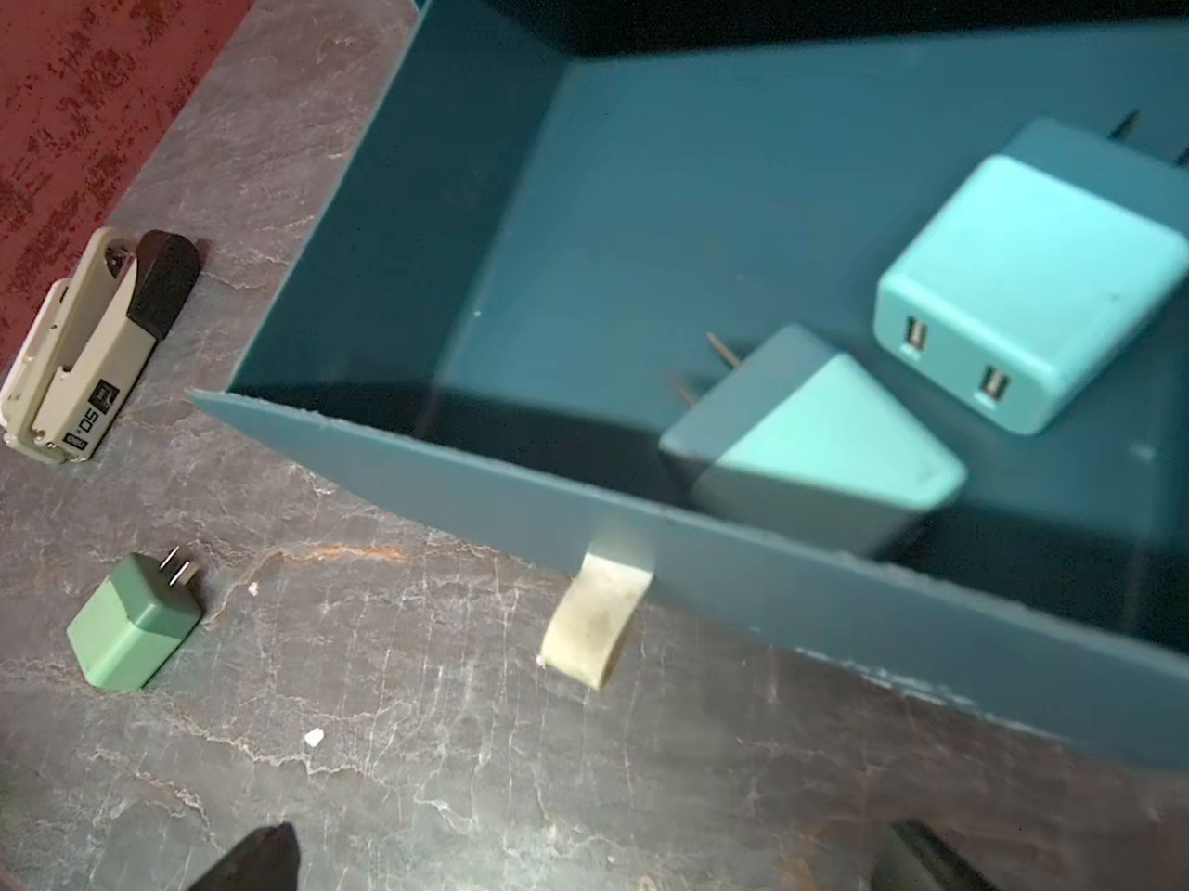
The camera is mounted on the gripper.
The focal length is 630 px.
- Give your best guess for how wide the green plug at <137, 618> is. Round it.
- I'd say 4 cm.
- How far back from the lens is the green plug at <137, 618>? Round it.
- Looks like 28 cm.
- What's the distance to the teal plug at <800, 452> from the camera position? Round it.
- 12 cm or so.
